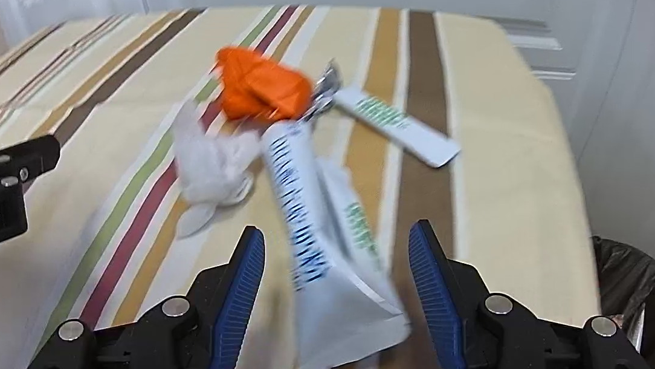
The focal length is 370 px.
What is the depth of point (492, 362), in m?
0.062
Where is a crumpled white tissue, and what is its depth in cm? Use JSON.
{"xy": [212, 163], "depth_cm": 16.6}
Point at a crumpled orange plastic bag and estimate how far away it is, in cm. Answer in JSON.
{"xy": [261, 91], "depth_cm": 20.2}
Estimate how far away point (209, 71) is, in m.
0.310
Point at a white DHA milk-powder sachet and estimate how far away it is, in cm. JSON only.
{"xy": [324, 238], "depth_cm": 13.2}
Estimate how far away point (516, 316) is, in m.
0.070
